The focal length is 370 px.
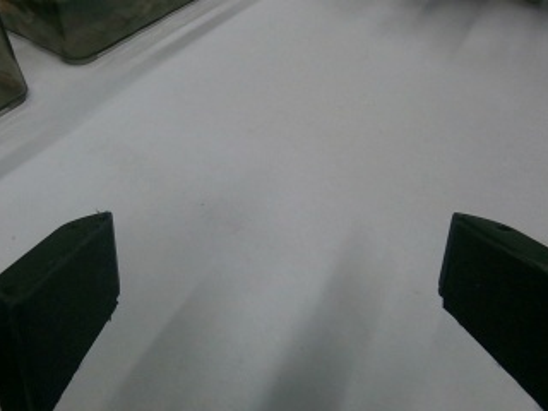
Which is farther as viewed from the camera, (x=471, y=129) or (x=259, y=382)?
(x=471, y=129)

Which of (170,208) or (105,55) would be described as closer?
(170,208)

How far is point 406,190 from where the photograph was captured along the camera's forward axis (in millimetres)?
178

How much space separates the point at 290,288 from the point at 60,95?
0.146m

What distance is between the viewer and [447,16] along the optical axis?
302 mm

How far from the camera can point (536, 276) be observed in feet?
0.227

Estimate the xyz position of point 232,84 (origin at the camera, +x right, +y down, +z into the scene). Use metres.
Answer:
(-0.023, -0.066, 0.203)

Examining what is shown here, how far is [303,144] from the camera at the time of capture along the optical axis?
0.185 metres

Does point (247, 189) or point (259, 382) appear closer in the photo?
point (259, 382)

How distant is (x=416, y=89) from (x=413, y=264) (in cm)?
12.6

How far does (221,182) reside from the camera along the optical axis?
161 mm

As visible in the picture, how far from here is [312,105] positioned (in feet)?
0.673

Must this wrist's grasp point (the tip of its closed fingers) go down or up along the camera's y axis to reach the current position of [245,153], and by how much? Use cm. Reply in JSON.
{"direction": "up", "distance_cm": 3.2}

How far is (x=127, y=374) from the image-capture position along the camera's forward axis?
4.34 inches

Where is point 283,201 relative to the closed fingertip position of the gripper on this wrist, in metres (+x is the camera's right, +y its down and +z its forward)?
(0.003, -0.009, 0.047)

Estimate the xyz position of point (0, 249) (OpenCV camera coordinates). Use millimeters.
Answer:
(-98, 16, 125)

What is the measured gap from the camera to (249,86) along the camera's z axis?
8.08 inches

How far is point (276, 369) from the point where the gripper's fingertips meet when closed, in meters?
0.045

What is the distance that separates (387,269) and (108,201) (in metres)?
0.115

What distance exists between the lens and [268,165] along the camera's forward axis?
17.2 centimetres

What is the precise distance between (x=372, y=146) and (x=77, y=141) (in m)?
0.141

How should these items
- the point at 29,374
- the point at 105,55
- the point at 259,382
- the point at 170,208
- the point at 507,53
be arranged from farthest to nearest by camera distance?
the point at 507,53 > the point at 105,55 > the point at 170,208 > the point at 259,382 > the point at 29,374

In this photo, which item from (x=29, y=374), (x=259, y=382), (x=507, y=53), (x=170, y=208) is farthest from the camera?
(x=507, y=53)

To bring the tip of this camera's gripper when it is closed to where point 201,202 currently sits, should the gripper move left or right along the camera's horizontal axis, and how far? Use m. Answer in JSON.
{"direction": "left", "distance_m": 0.032}

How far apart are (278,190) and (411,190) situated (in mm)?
64

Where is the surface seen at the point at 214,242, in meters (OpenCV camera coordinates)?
(-0.023, 0.014, 0.143)
